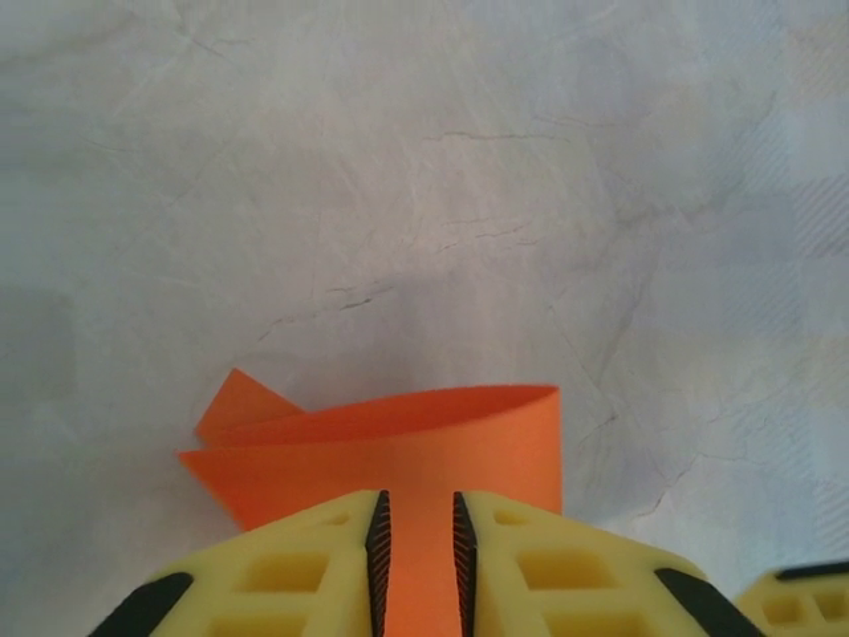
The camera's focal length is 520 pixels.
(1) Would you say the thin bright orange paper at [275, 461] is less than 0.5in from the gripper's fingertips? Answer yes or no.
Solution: No.
